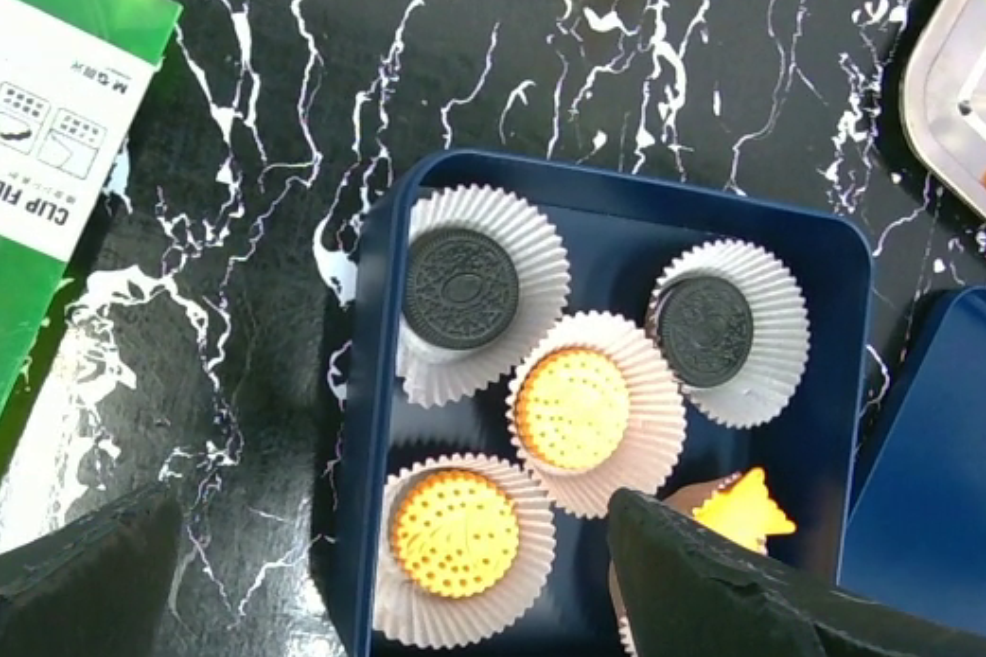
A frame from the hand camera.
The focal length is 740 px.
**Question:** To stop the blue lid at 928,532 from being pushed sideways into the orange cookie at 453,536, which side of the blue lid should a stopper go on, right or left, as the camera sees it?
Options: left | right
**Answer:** left

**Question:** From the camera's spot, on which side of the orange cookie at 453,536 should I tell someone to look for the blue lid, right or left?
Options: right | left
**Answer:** right

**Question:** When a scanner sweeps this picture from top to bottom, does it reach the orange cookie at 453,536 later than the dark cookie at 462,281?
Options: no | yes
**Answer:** yes

